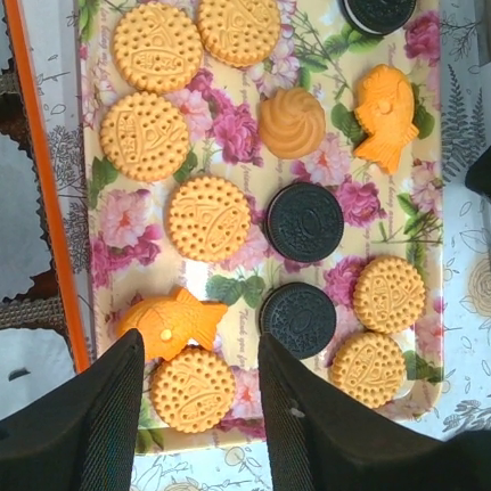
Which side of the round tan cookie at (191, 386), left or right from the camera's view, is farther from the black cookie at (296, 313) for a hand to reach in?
left
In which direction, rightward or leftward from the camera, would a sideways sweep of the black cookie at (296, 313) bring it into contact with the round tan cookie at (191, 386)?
leftward
